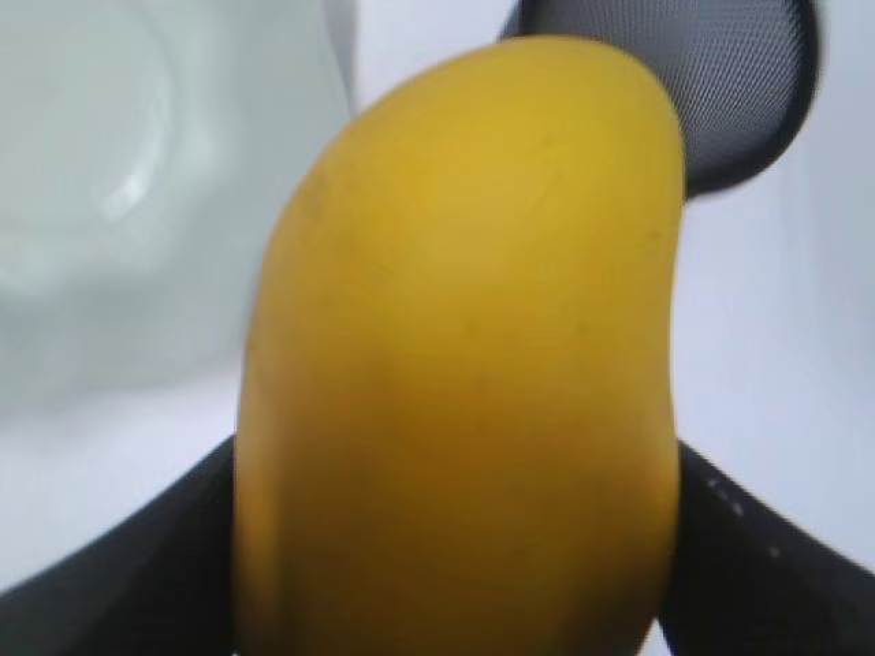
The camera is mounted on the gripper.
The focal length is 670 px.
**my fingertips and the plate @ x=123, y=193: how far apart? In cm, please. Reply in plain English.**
Distance from the fingertips to the plate @ x=123, y=193: 15.9 cm.

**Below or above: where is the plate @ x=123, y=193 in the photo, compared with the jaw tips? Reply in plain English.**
In the photo, the plate @ x=123, y=193 is above the jaw tips.

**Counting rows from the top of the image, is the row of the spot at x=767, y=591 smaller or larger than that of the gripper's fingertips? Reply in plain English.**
The row number is larger for the spot at x=767, y=591.

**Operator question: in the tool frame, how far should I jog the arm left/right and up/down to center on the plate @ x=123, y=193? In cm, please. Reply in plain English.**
Go 10.4 cm left and 3.1 cm up.

